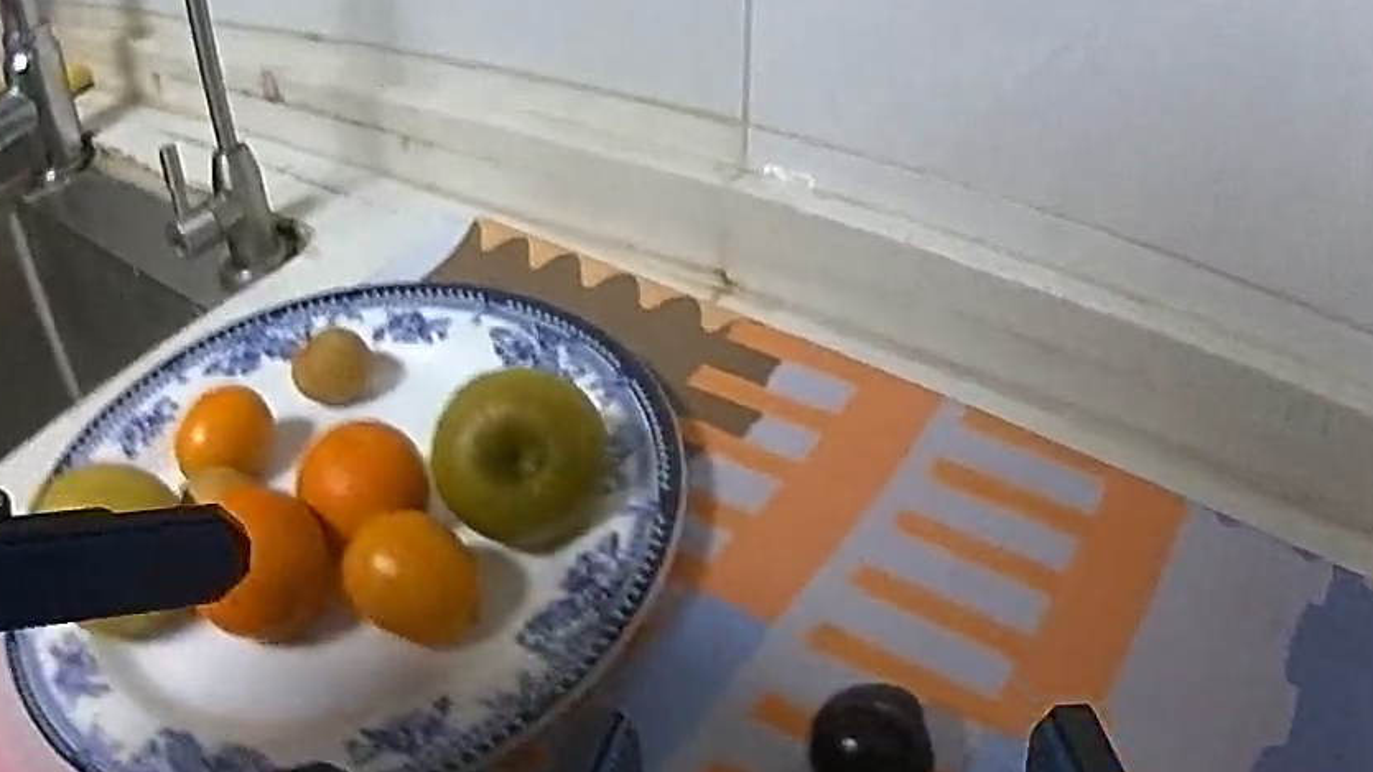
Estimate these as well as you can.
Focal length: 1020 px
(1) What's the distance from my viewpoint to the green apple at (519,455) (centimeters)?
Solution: 25.7 cm.
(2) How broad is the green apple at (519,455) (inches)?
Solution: 1.9 in.
